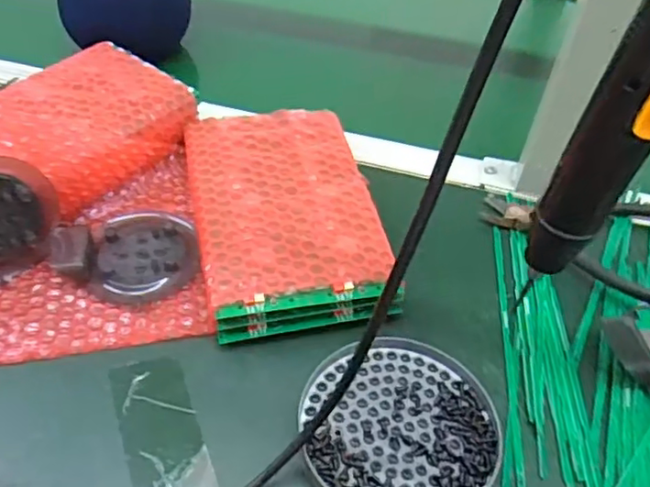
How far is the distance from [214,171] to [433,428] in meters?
0.246

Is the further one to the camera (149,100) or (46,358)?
(149,100)

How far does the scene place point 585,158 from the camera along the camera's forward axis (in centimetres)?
28.7

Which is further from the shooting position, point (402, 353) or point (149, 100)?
point (149, 100)

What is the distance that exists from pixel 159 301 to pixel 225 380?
7.8 cm

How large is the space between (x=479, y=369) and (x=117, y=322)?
0.246 metres

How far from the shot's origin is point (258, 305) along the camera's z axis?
0.388 metres

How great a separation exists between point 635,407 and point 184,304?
0.989 feet

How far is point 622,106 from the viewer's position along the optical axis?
263 mm

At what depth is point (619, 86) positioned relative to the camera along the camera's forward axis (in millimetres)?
260

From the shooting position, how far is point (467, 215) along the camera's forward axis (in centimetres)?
50.9

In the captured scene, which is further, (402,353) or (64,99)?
(64,99)

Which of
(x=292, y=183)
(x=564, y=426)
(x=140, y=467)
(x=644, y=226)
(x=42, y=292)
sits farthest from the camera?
(x=644, y=226)

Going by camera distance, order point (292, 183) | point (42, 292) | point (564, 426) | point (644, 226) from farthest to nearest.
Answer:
point (644, 226) > point (292, 183) > point (42, 292) > point (564, 426)

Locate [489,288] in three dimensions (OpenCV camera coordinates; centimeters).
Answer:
(12.2, 3.3, 45.6)

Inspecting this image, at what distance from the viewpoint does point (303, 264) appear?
1.325 feet

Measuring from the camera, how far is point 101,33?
0.629 metres

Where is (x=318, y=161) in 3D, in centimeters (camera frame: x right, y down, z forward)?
(-0.5, -6.5, 48.2)

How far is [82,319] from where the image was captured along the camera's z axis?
0.405 meters

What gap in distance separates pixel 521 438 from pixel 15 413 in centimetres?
30.6

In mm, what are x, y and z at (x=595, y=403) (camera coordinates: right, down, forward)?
(171, 101, 392)

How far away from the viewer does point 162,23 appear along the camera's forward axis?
2.118 feet

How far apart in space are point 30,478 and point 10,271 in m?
0.158
